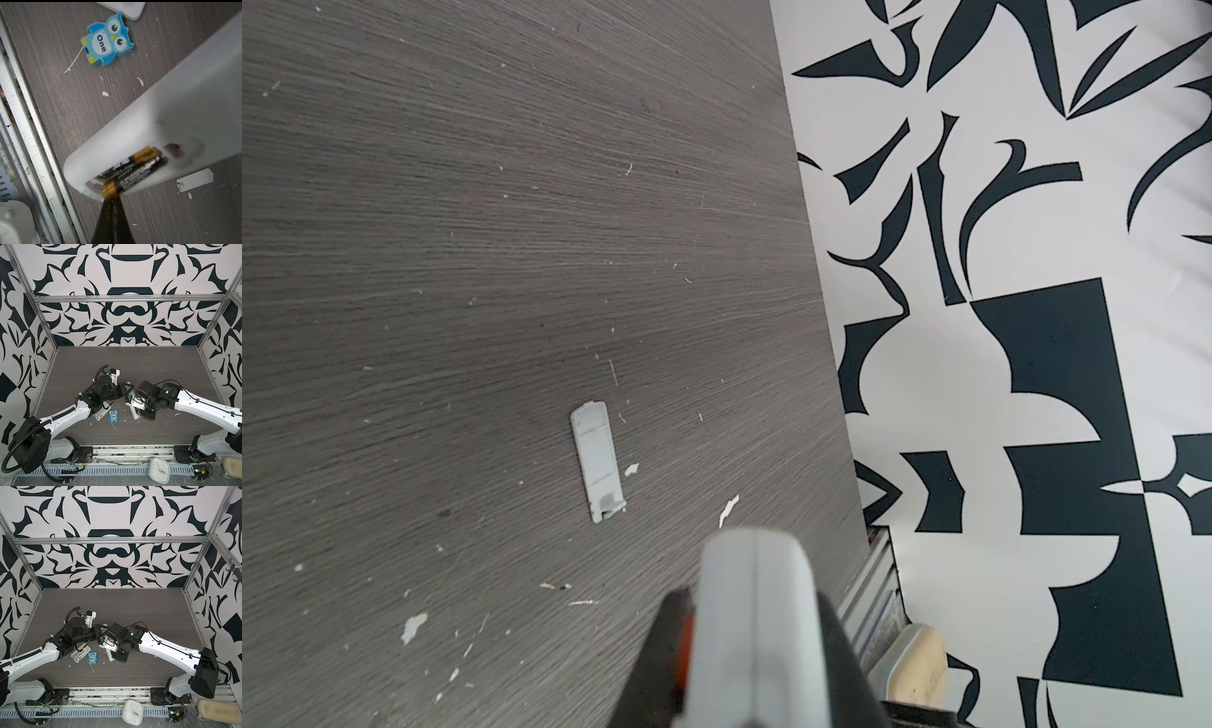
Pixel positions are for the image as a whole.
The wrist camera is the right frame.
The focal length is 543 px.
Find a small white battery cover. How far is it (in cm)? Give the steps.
Position in the image: (597, 474)
Endpoints: (585, 403), (610, 518)
Apparent size = sqrt((610 - 585)^2 + (518 - 403)^2) = 118 px
Real size: about 6.4 cm
Distance from the camera = focal length * real size / apparent size = 543 * 6.4 / 118 = 29.5 cm
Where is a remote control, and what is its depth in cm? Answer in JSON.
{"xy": [753, 633], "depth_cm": 7.4}
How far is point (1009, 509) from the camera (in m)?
0.645
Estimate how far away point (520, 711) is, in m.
0.248
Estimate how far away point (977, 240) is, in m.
0.639
